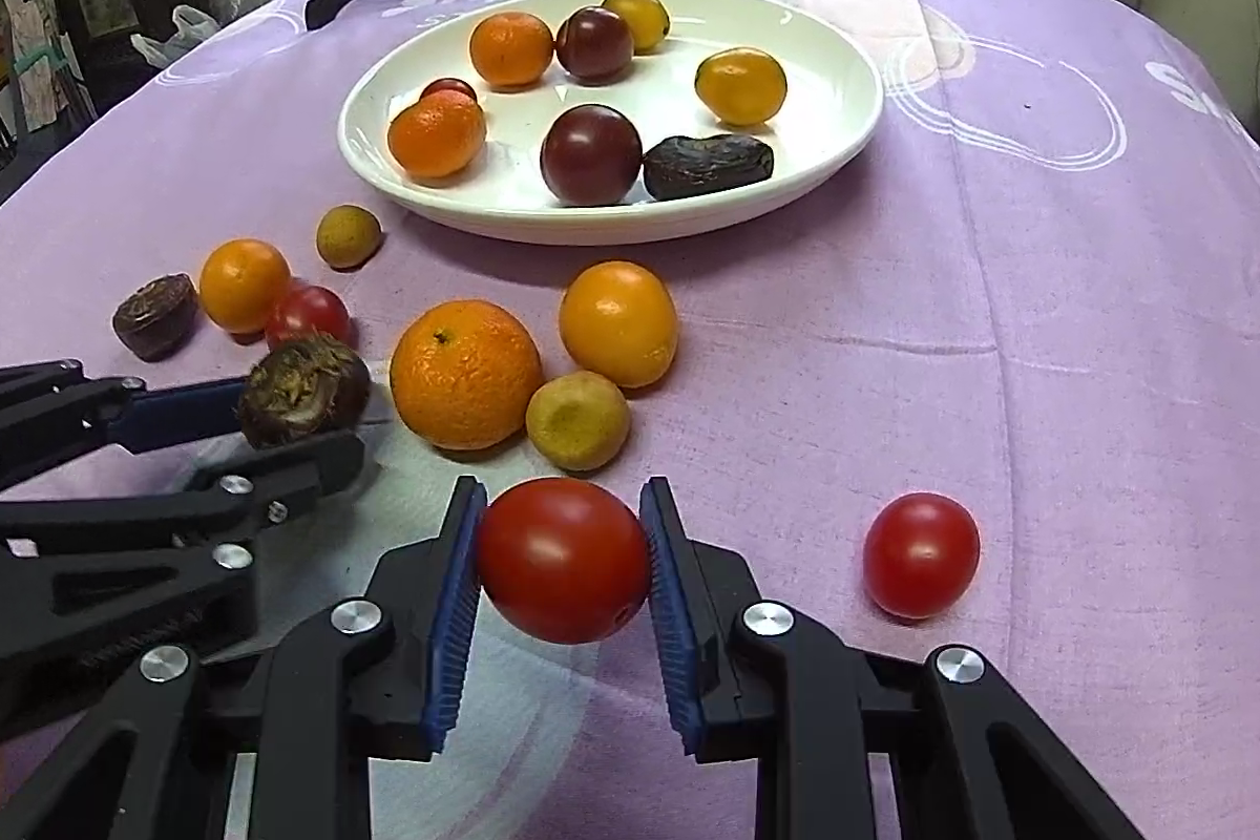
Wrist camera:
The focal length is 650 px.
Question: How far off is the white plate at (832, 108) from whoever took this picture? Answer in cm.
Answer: 27.1 centimetres, roughly.

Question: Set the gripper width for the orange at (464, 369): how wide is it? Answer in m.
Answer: About 0.040 metres, judging by the image.

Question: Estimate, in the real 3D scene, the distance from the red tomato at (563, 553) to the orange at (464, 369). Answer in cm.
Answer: About 8.1 centimetres apart.

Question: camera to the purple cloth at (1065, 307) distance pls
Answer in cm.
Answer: Estimated at 18.7 centimetres.

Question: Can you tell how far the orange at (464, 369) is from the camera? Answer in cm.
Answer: It's roughly 17.1 centimetres from the lens.

